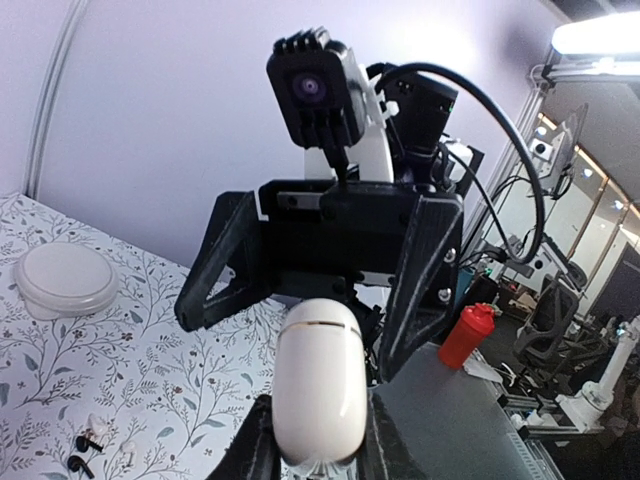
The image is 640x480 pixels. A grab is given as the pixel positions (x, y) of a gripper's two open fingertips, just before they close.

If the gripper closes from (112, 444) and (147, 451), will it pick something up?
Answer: Yes

